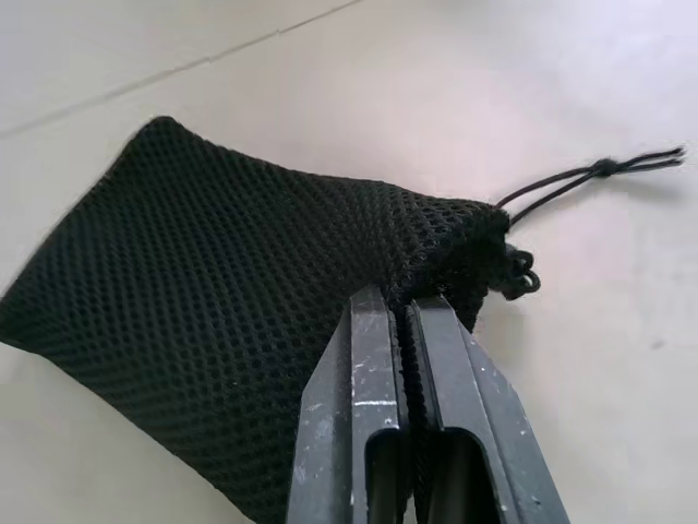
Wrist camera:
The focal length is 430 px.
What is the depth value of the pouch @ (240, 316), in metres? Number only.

0.11

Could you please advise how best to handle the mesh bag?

Grip the fabric gently, avoiding snagging the cord

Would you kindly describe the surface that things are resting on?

It is a smooth, pale surface with a thin dark line running across it.

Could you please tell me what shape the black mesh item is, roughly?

Roughly rectangular

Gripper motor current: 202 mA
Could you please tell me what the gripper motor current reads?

202 mA

